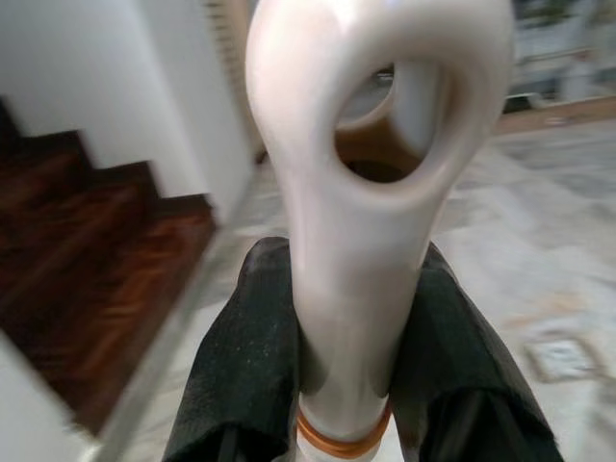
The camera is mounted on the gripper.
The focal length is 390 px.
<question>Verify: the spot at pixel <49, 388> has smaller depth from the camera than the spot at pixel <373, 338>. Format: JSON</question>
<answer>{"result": false}</answer>
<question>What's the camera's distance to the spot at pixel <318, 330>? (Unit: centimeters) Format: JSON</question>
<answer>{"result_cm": 6.4}</answer>
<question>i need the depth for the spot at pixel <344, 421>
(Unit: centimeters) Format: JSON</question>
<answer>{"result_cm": 8.1}</answer>
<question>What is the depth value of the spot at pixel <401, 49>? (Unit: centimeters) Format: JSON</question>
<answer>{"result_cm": 6.0}</answer>
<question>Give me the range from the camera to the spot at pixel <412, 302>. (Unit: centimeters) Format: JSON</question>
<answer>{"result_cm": 7.3}</answer>
